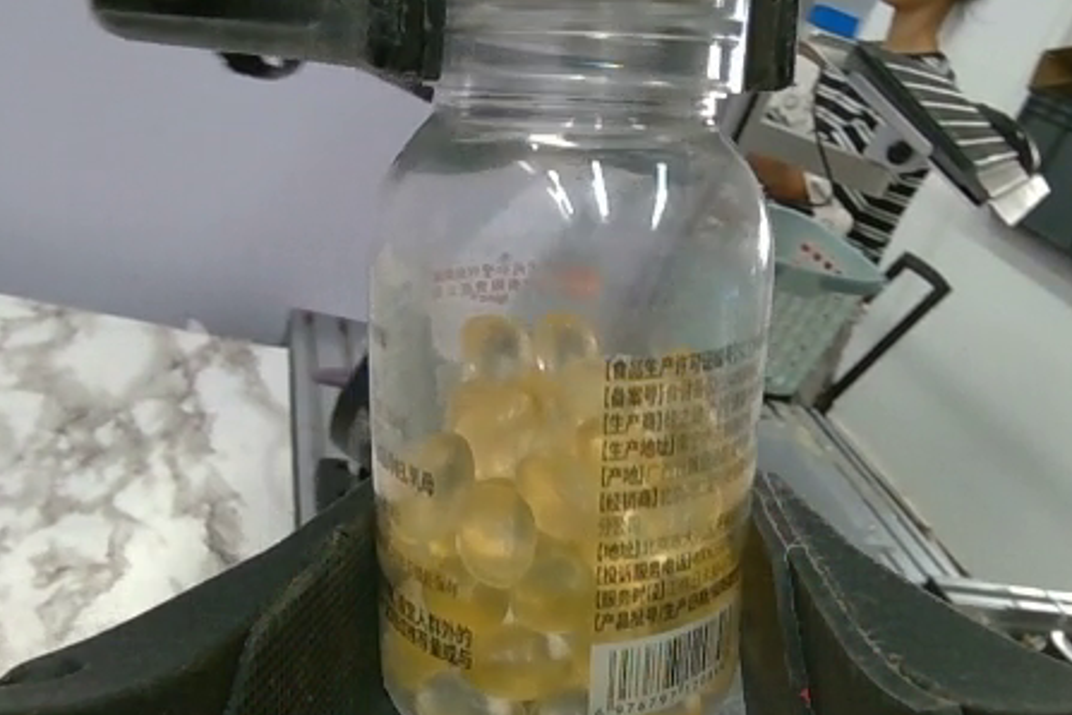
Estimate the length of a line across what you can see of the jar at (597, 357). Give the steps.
True size ≈ 4.5 cm
Edge pixels: (374, 337), (760, 373)
Apparent size = √((760 - 374)² + (373 - 337)²) = 388 px
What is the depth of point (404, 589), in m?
0.112
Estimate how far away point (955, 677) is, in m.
0.069
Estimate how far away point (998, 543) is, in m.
2.614
